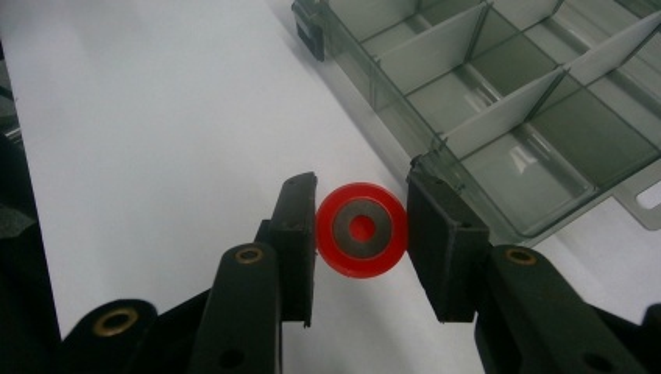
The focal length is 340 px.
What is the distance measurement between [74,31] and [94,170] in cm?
12.1

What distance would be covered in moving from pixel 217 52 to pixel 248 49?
21 millimetres

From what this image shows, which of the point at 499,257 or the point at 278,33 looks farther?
the point at 278,33

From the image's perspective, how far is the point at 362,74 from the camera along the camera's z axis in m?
0.17

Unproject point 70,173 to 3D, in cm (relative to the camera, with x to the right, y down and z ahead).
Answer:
(-15.1, -0.7, 19.6)

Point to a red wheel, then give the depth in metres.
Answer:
(360,229), 0.089 metres

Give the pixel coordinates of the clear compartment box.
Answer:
(498, 109)

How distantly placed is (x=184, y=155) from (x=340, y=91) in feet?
0.32

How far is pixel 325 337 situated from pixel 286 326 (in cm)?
1.8

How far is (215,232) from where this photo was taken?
17.3 cm

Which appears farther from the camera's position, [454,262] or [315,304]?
[315,304]

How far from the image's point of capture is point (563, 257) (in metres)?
0.15

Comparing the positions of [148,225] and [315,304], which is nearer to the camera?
[315,304]

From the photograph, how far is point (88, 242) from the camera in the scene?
17.8 cm

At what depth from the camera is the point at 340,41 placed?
0.17 meters

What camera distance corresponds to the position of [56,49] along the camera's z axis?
0.774 feet

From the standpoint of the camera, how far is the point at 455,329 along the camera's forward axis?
145mm

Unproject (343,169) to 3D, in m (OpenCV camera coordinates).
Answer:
(0.007, -0.009, 0.179)

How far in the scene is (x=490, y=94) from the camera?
0.18 meters
